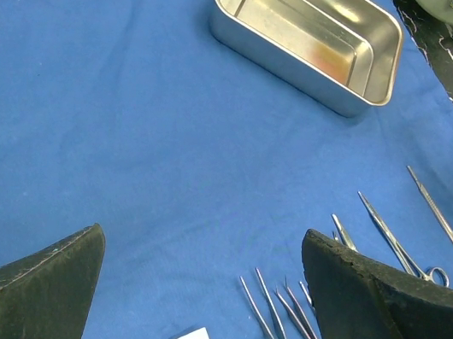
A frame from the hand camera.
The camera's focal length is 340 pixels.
Input: From the wrist camera view, is the blue cloth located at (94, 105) on the gripper's left side? Write 1 for yes and 0 for no.
Output: 1
Input: What's the approach-axis offset to the blue cloth from the fingertips?
Output: Approx. 192 mm
